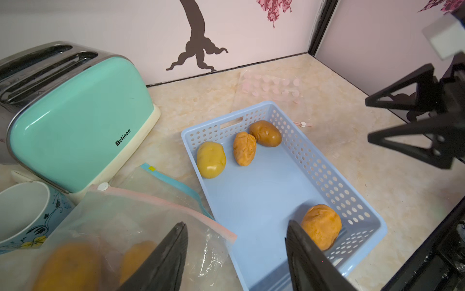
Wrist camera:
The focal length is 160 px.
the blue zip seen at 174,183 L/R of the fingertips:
Left
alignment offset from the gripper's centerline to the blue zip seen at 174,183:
Left 133mm, down 155mm
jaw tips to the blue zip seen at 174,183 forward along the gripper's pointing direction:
216mm
